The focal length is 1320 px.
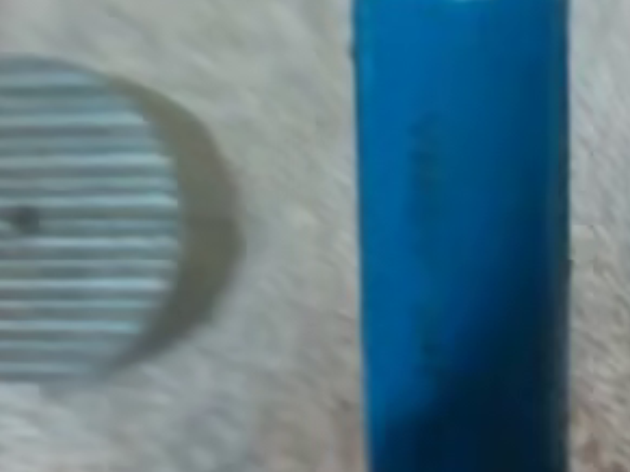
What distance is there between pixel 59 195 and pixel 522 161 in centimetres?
12.3

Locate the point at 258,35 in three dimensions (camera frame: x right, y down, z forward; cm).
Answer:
(-0.9, -3.4, 22.1)

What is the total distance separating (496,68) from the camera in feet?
0.282

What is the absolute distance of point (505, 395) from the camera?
9.1cm

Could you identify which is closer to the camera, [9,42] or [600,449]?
[600,449]

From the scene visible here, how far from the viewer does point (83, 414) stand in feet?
0.752

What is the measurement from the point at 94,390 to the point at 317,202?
50 millimetres

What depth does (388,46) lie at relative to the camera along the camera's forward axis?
87mm

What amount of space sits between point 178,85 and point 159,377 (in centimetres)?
4.9

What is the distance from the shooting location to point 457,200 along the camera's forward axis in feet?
0.286

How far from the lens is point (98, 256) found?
7.82 inches

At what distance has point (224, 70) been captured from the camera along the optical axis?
22.2 centimetres

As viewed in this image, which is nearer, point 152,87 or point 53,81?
point 53,81

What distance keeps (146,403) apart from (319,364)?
31 mm

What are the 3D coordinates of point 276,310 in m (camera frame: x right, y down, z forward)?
(-0.006, 0.012, 0.221)

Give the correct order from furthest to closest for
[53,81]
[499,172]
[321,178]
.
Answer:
[321,178]
[53,81]
[499,172]

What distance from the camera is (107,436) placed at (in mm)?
228

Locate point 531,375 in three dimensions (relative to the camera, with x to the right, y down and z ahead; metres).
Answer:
(0.015, 0.010, 0.091)

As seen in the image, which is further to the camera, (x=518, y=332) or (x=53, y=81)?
(x=53, y=81)

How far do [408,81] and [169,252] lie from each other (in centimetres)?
11.4

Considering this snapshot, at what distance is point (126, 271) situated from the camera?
198mm

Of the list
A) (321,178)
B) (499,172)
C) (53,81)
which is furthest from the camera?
(321,178)

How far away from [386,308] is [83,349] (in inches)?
4.62
